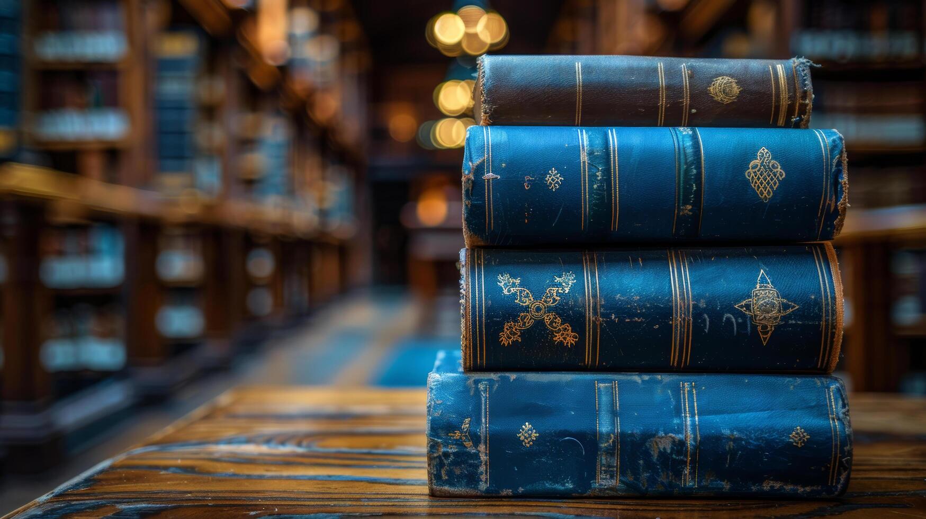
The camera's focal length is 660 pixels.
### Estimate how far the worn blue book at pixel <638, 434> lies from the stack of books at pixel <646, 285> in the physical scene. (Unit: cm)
about 8.5 cm

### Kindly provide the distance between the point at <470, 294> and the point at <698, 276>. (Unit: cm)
about 13.4 cm

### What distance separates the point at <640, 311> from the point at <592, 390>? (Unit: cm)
about 5.4 cm

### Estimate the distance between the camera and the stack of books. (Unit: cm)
about 38.5 cm

